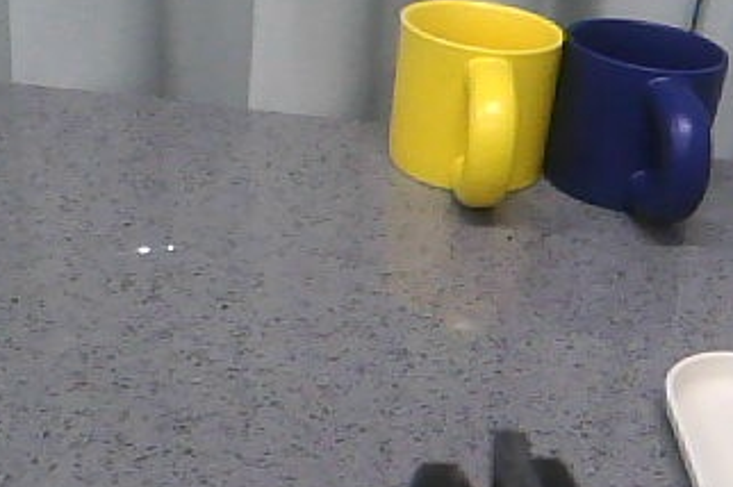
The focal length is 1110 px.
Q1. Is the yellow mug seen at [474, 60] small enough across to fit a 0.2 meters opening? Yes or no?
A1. Yes

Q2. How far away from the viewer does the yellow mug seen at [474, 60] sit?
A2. About 0.560 meters

